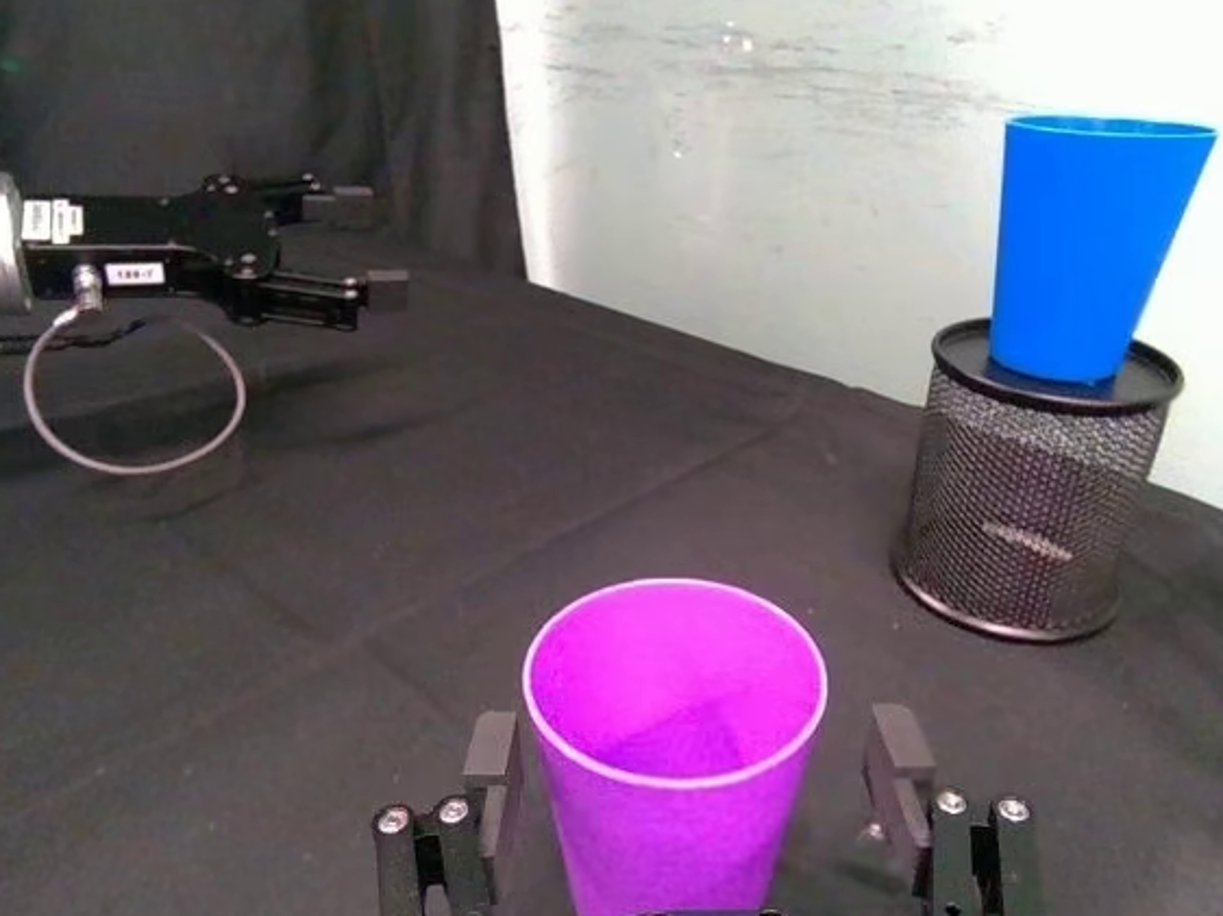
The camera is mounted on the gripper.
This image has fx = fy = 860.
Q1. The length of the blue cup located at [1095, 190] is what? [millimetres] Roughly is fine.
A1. 93 millimetres

